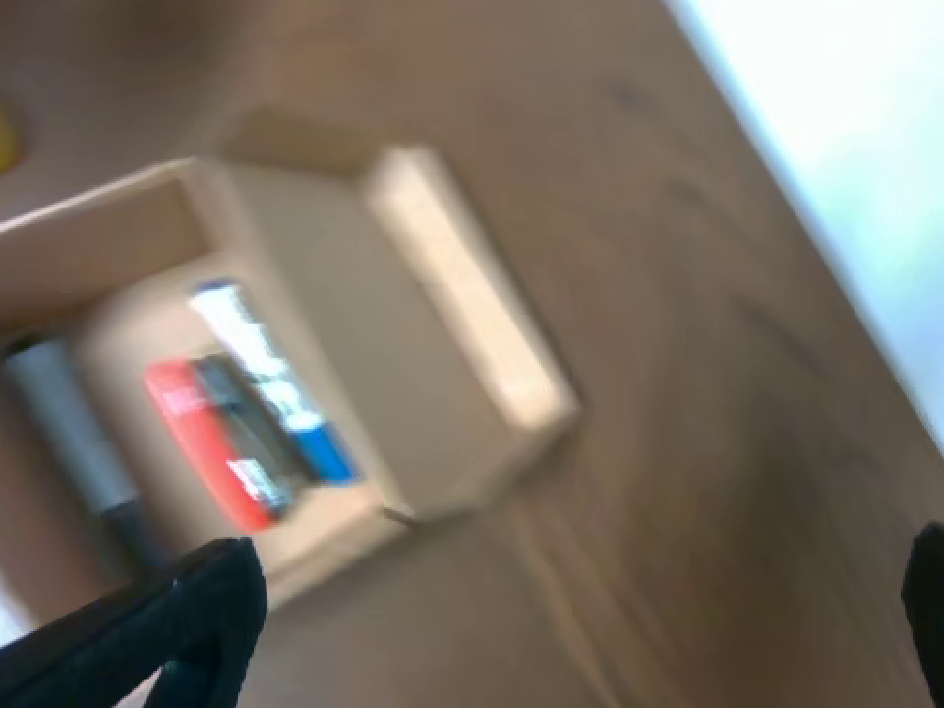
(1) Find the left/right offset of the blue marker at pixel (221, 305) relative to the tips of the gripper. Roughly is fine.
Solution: left 8 in
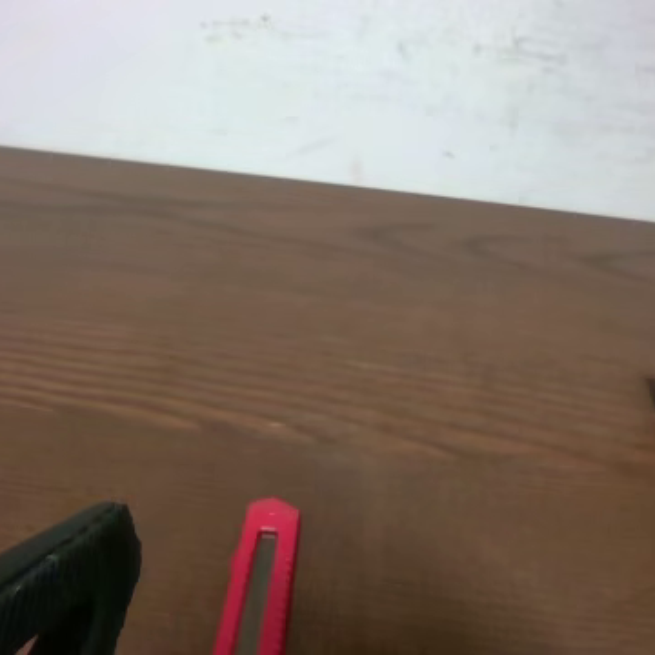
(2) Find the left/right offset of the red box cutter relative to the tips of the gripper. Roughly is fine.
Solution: left 2 in
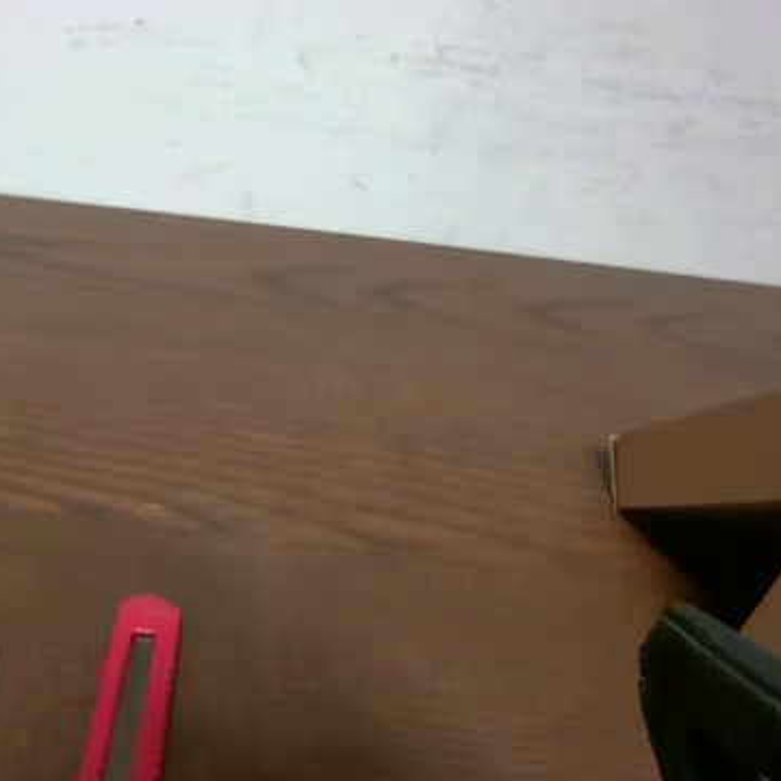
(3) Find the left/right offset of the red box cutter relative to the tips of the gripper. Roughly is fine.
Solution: left 2 in
